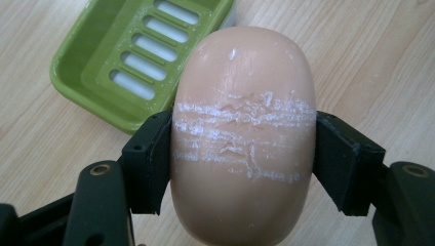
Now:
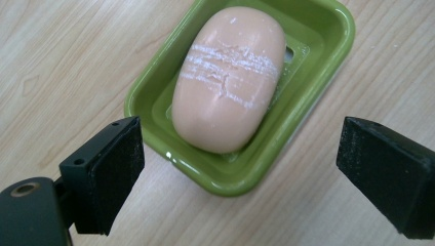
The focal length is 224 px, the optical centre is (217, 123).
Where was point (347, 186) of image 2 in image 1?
hidden
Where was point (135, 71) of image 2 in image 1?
hidden
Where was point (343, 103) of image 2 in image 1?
hidden
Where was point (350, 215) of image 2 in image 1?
hidden
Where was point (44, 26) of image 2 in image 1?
out of view
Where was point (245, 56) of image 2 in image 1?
moved
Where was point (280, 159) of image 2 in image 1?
hidden
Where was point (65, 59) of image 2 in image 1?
[10, 46]
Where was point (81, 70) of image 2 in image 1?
[27, 54]
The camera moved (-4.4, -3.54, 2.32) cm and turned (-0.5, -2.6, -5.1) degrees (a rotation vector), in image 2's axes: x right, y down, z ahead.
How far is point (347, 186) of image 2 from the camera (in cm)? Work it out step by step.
Match in image 1: hidden, so can't triangulate
Depth by eye ≈ 14.4 cm
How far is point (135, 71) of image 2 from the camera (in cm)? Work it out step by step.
Match in image 1: hidden, so can't triangulate
Depth by eye ≈ 17.7 cm
